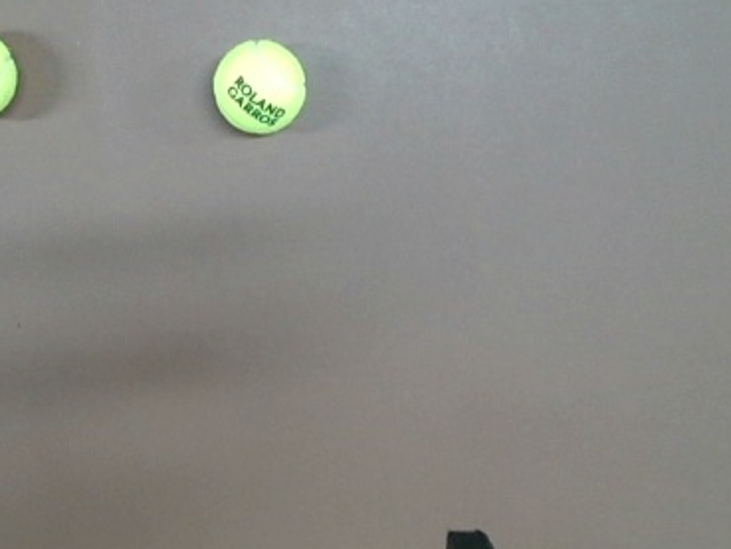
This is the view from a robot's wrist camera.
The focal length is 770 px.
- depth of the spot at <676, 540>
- ~71.9cm
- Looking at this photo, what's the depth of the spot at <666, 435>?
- ~69.5cm
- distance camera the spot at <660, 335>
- ~67.4cm
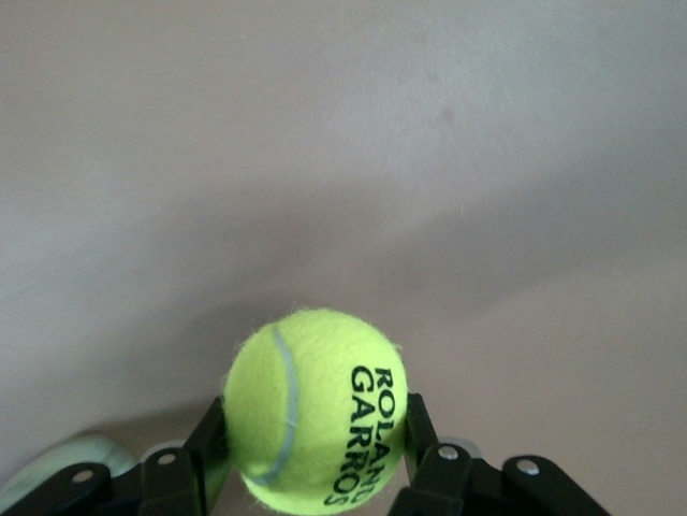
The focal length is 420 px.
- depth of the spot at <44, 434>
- ~27.2cm
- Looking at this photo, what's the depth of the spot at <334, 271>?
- ~25.2cm
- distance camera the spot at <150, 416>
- ~27.0cm
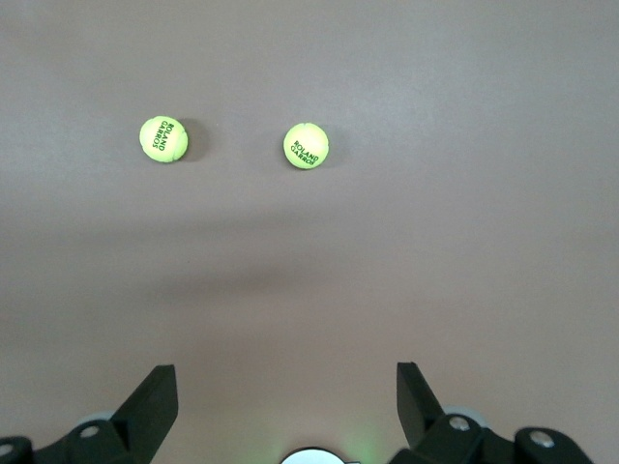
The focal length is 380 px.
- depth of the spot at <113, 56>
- ~57.6cm
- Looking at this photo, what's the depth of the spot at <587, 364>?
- ~67.5cm
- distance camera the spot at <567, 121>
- ~58.8cm
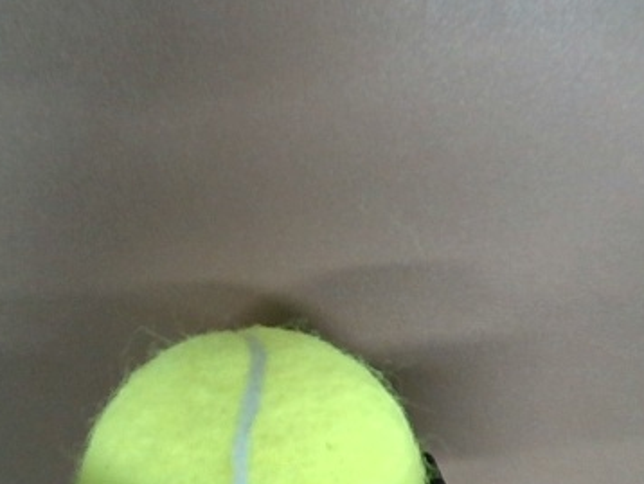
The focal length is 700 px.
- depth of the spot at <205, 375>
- ~11.9cm
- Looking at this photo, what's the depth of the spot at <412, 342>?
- ~16.3cm
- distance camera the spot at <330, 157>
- ~14.5cm
